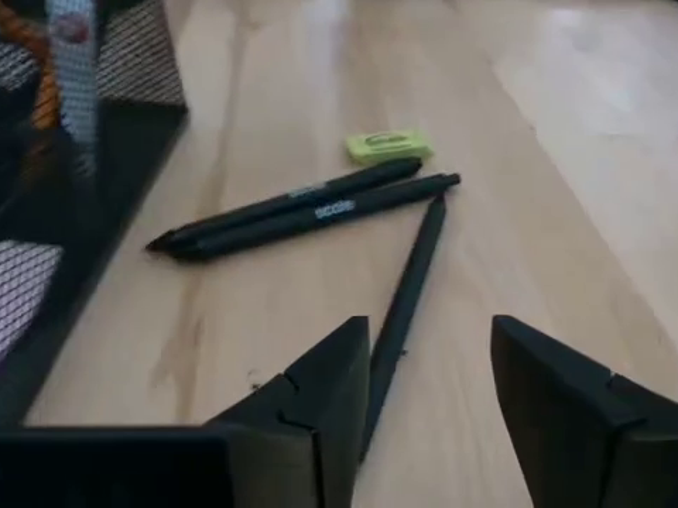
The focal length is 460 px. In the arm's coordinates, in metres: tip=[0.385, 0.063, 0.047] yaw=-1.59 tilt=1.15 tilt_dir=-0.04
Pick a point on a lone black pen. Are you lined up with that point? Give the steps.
Lone black pen: at (403, 305)
Spot straight below the gripper: (405, 436)
Error right in the image ≈ 0.000 m
Error up in the image ≈ 0.050 m
Image right, in the arm's axes = (cos(yaw), sin(yaw)) = (cos(-1.59), sin(-1.59)) = (-0.019, -1.000)
Image up, in the arm's axes = (-sin(yaw), cos(yaw)) = (1.000, -0.019)
Move = error right × image right + error up × image up = 0.000 × (-0.019, -1.000) + 0.050 × (1.000, -0.019) = (0.050, -0.001) m
New position = tip + move = (0.385, 0.063) + (0.050, -0.001) = (0.435, 0.062) m
Distance to move = √(0.050² + (-0.001)²) = 0.050 m
Lined up (within 0.02 m)? 0.050 ≥ 0.02, so no
